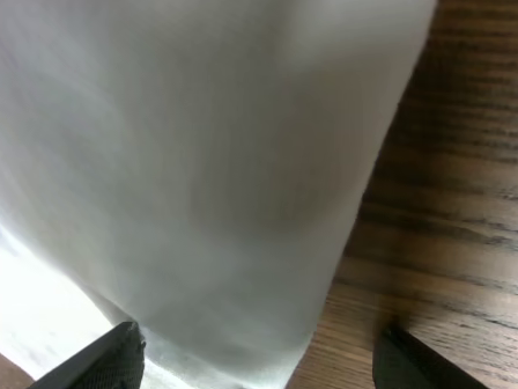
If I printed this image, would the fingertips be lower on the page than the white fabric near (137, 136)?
yes
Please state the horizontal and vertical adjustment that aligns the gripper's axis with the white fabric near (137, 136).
left 0.029 metres / up 0.049 metres
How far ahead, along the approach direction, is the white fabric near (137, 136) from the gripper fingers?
0.017 metres
